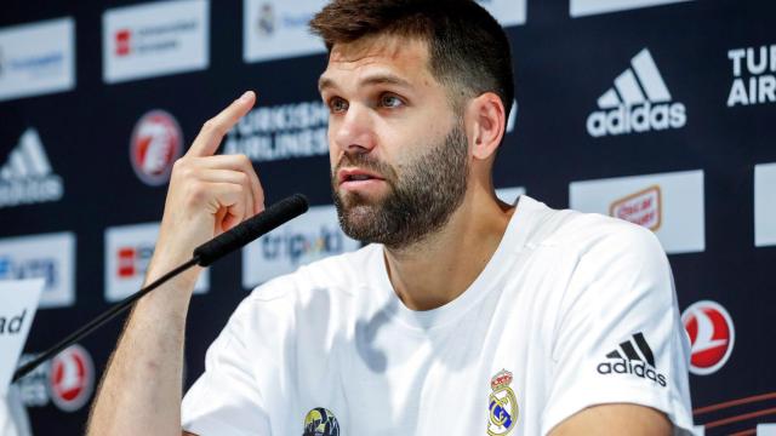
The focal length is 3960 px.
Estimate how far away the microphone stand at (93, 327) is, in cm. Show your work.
Edge pixels: (11, 378), (196, 259)
Physical size across the view: about 20.6 cm
Size in the image = sqrt((196 - 11)^2 + (378 - 259)^2) = 220 px
Depth = focal length * physical size / size in the image = 3960 * 20.6 / 220 = 370.8 cm
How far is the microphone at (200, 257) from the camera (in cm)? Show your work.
Edge pixels: (16, 370), (306, 199)
Physical size across the view: about 32.3 cm
Size in the image = sqrt((306 - 16)^2 + (370 - 199)^2) = 337 px
Depth = focal length * physical size / size in the image = 3960 * 32.3 / 337 = 379.5 cm
